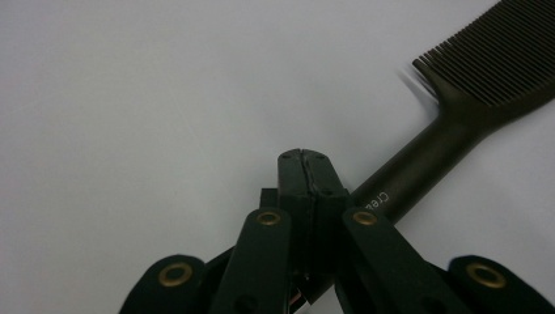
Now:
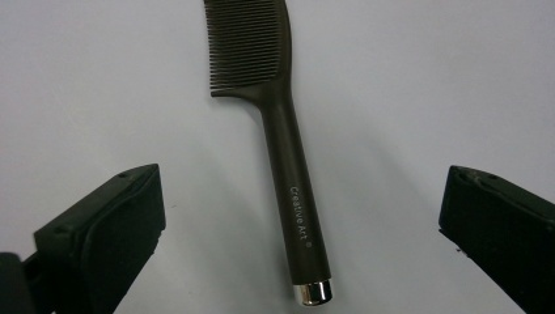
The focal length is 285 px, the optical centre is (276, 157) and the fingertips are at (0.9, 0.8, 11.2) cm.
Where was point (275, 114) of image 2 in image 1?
[448, 132]
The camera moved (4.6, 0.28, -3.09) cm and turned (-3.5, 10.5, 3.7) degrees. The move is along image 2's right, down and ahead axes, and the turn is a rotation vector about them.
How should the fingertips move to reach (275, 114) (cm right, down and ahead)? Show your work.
Match in image 1: (448, 132)
Lens distortion: small
Without the rotation = (448, 132) rotated by (3.5, -10.5, -3.7) degrees = (382, 109)
Parallax in x = 382 - 275 = 107 px
Pixels from centre = 382 - 276 = 106 px
Depth = (focal length · move right - pixels from centre · move ahead) / parallax = (285 · 4.6 - 106 · (-3.09)) / 107 = (1311 - (-327.54)) / 107 = 1638.54 / 107 = 15.3 cm
Right of the camera = (x - centre x) · depth / focal length = (275 - 276) · 15.3 / 285 = -0.1 cm
Down from the camera = (y - centre y) · depth / focal length = (114 - 157) · 15.3 / 285 = -2.3 cm
Offset = (right, down, depth) - fingertips = (-0.1, -2.3, 15.3) - (0.9, 0.8, 11.2) = (-1.0, -3.1, 4.1) cm
Between the fingers? no
